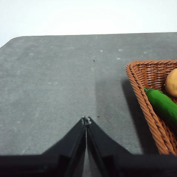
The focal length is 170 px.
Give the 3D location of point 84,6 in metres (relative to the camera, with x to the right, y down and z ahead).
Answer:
(-0.018, -0.340, 0.693)

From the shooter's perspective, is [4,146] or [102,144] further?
[4,146]

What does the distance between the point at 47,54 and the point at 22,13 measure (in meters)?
0.264

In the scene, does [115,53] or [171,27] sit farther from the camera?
[171,27]

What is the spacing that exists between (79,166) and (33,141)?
7.48 inches

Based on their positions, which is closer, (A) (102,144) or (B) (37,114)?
(A) (102,144)

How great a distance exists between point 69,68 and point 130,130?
10.33 inches

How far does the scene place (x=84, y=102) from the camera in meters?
0.343

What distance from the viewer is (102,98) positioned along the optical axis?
35.3 centimetres

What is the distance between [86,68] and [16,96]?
7.92 inches

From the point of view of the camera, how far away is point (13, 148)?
0.252 meters

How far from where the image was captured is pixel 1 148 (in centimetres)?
25.3

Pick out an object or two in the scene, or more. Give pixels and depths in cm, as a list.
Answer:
- green vegetable (175, 118): 24.5 cm
- wicker basket (138, 88): 27.0 cm

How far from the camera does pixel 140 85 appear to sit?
10.80 inches

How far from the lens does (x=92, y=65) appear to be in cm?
49.1

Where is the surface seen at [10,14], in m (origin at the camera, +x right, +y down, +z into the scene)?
(-0.321, -0.305, 0.686)

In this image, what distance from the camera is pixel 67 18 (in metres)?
0.716

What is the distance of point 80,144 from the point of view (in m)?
0.098
